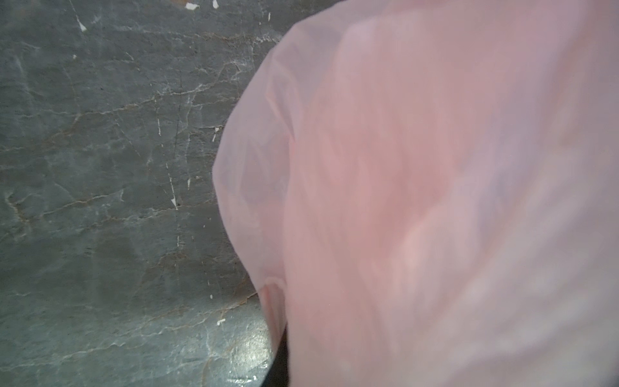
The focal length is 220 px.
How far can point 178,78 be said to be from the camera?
13.0 cm

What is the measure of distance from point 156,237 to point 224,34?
12.1 cm

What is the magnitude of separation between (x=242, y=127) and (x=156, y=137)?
4.8cm

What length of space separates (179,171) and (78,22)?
9.4 centimetres

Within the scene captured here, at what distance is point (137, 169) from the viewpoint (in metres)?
0.121

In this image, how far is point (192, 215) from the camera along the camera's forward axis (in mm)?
125

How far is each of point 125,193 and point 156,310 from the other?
2.44 inches

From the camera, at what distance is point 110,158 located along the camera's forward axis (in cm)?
11.9

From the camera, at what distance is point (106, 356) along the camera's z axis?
0.367ft

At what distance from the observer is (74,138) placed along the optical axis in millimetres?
116

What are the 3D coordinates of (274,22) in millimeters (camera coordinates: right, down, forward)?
(-23, -101, 145)

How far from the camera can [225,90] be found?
0.135 metres

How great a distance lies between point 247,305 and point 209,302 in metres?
0.021

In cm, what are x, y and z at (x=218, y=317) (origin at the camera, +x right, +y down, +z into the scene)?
(-5.2, 7.0, 12.4)

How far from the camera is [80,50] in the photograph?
12.0cm

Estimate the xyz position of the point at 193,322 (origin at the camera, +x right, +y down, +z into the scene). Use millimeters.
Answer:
(-64, 72, 121)

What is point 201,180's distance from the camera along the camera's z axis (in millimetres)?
128

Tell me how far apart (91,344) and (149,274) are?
0.039m

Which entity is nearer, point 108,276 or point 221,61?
point 108,276
